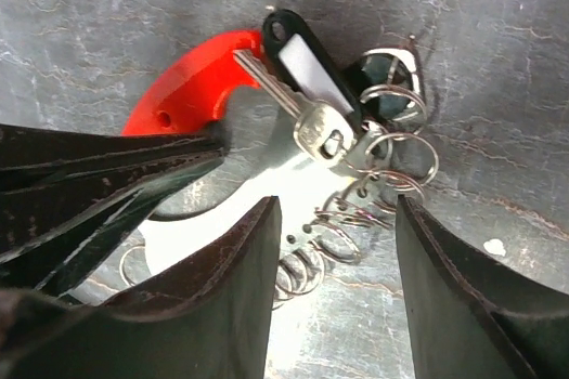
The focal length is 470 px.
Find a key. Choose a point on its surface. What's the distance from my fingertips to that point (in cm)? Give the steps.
Where the fingertips would meet: at (337, 208), depth ≈ 14.9 cm
Key: at (324, 134), depth ≈ 15.6 cm
Ahead = object depth - fingertip depth = 15.6 - 14.9 = 0.7 cm
Right of the fingertips ≈ -0.4 cm
Down from the fingertips ≈ -2.4 cm
Distance = √(ahead² + right² + down²) = √(0.7² + (-0.4)² + (-2.4)²) = 2.5 cm
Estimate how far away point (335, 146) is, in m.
0.158
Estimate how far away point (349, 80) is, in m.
0.155
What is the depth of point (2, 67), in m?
0.235
